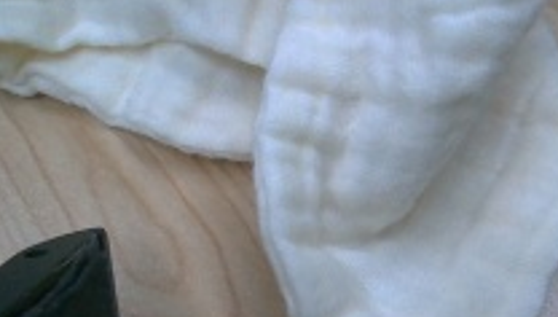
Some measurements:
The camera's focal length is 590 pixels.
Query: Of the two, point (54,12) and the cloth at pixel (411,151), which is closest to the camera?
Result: cloth at pixel (411,151)
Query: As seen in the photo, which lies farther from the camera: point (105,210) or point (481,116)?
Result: point (105,210)
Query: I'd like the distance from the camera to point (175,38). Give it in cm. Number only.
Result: 10.5
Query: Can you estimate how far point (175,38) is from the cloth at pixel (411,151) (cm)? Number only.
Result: 4.9
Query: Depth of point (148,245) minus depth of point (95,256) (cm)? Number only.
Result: 3.0
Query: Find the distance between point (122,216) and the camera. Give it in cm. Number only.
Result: 11.0
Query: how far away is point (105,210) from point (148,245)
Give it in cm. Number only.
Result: 1.1
